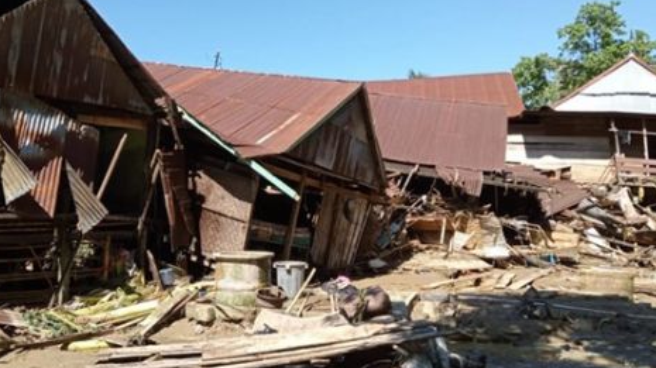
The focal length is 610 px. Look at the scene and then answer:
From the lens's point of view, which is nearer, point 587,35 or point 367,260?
point 367,260

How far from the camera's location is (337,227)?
15368 mm

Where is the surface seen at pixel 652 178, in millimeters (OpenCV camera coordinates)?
(13274, -229, 25960)

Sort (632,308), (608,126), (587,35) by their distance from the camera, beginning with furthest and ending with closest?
(587,35), (608,126), (632,308)

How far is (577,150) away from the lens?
28.0 m

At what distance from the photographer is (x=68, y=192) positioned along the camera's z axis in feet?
32.9

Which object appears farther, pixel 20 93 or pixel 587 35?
pixel 587 35

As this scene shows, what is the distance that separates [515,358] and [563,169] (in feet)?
67.6

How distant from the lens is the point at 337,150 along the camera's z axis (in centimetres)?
1465

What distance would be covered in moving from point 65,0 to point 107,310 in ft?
16.7

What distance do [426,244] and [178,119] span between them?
10.3 metres

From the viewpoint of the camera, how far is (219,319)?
9.15 meters

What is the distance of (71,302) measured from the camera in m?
9.89

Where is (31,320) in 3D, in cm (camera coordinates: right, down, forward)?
(-412, 190, 821)

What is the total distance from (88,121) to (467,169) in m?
14.0

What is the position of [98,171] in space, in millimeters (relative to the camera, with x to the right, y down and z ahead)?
(-4719, -261, 12209)

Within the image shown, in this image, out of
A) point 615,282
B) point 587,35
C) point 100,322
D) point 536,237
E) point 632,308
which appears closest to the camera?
point 100,322

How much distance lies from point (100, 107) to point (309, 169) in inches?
186

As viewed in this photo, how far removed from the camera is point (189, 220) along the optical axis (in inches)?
471

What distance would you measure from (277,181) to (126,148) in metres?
3.33

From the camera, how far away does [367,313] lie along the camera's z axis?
8.42 meters

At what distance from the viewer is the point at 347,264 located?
52.6 feet

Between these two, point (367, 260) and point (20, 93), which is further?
point (367, 260)
